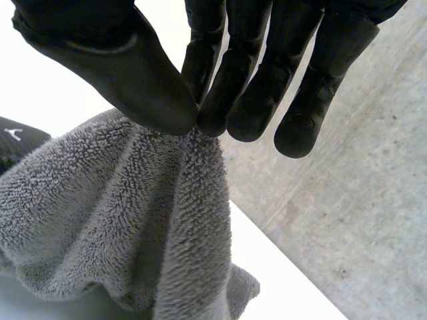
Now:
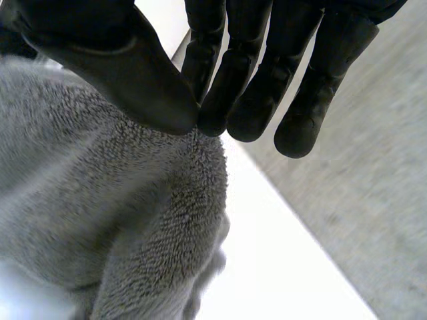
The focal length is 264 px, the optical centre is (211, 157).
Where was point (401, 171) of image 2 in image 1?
[400, 213]
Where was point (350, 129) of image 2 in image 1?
[341, 177]
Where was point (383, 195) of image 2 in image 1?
[388, 241]
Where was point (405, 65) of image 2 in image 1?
[380, 112]
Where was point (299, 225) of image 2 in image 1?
[307, 283]
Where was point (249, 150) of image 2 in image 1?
[243, 207]
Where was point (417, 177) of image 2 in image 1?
[418, 218]
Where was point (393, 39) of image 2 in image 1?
[363, 90]
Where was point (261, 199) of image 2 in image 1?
[263, 259]
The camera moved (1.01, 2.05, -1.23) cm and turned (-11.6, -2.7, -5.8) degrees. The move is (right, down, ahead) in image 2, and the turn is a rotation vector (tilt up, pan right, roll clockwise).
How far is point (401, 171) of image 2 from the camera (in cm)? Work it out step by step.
In image 1: (400, 213)
Lens distortion: small
Corrected for the turn = (400, 213) rotated by (11.6, 2.7, 5.8) degrees = (409, 179)
Shift in x = 409 − 401 = 8 px, too small to triangulate
Estimated depth ≈ 57.5 cm
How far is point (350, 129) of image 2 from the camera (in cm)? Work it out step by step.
In image 1: (341, 177)
Lens distortion: small
Corrected for the turn = (341, 177) rotated by (11.6, 2.7, 5.8) degrees = (357, 137)
Shift in y = 137 − 129 = 8 px, too small to triangulate
Estimated depth ≈ 63.6 cm
